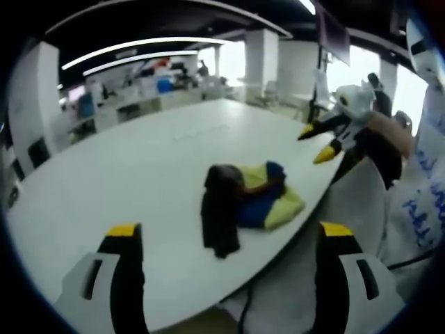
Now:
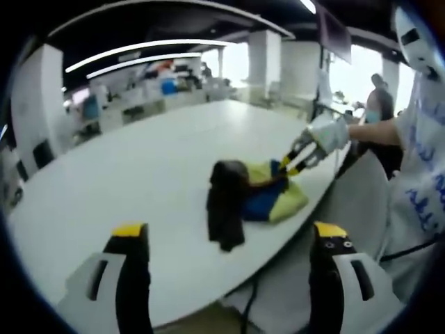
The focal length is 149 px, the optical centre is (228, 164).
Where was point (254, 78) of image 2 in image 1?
[250, 77]
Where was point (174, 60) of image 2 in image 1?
[170, 57]
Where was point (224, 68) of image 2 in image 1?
[221, 66]
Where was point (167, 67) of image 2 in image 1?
[164, 65]
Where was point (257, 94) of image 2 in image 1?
[253, 94]
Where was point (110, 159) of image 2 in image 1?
[104, 160]
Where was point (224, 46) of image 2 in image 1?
[221, 45]
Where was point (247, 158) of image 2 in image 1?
[242, 162]
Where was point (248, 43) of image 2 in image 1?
[245, 42]
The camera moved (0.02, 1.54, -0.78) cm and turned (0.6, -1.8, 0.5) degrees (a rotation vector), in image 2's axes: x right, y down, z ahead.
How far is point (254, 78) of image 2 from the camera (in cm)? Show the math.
In image 1: (250, 77)
Lens distortion: too large to triangulate
Depth ~ 402.6 cm
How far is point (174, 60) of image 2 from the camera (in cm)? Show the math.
In image 1: (170, 57)
Lens distortion: too large to triangulate
Depth ~ 453.0 cm
